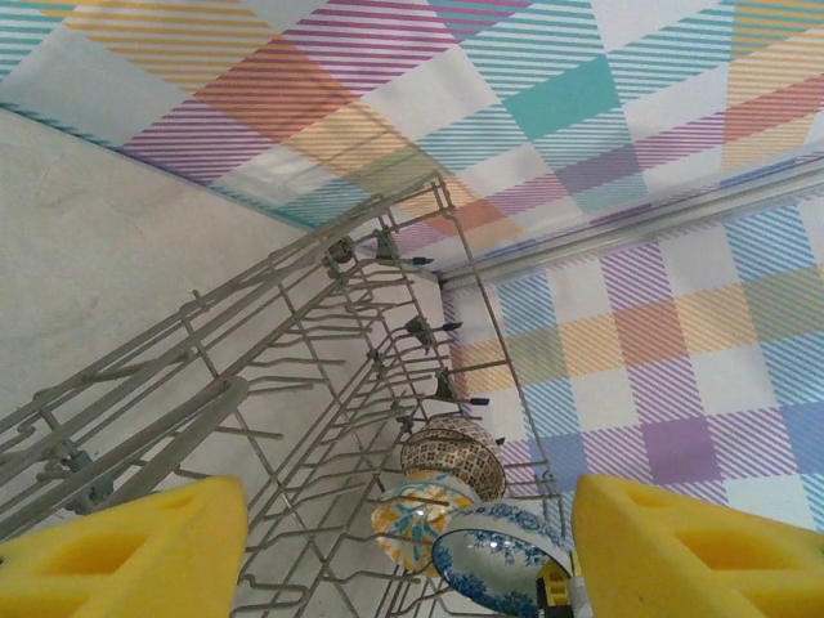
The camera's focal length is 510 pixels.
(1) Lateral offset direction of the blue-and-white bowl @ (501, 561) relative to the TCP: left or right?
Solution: right
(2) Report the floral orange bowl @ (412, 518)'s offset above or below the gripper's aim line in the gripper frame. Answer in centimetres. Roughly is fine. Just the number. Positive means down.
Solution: 30
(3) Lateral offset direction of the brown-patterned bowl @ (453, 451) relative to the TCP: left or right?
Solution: right
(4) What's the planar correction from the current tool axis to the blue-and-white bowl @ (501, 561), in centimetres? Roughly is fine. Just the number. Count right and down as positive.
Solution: [8, 29]
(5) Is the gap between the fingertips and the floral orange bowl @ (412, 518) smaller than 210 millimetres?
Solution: no
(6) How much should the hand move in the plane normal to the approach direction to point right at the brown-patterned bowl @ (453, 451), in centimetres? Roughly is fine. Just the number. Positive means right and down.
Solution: [5, 28]
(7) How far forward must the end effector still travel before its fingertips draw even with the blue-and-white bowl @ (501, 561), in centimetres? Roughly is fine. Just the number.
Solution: 21
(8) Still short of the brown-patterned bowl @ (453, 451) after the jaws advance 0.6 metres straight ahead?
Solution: no
